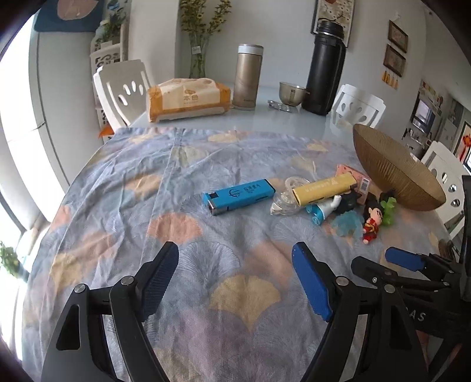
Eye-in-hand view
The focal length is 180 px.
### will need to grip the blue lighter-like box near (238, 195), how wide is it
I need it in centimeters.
2.5 cm.

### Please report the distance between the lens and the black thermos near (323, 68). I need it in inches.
17.6 in.

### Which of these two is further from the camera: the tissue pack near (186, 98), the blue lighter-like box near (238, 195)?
The tissue pack.

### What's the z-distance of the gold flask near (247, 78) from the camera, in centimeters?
41.0 cm.

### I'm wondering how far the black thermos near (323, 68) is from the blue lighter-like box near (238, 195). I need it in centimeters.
59.3 cm.

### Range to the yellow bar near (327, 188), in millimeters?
180 mm.

